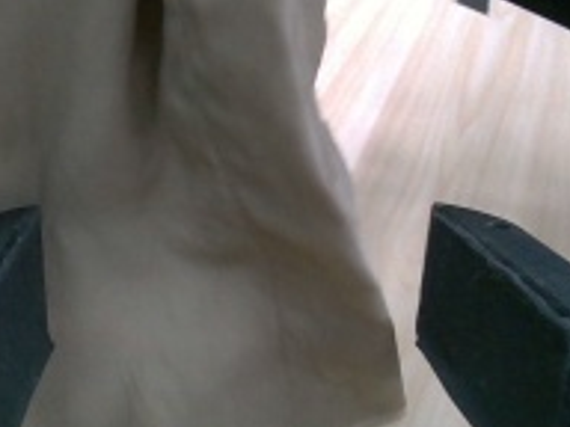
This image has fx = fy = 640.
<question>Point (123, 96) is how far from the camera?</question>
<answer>about 96 mm</answer>
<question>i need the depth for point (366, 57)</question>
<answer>about 356 mm</answer>
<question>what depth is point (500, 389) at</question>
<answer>about 84 mm</answer>
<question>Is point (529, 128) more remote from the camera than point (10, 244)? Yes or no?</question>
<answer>yes</answer>
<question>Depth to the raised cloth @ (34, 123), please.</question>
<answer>about 91 mm</answer>
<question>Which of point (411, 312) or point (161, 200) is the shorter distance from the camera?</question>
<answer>point (161, 200)</answer>
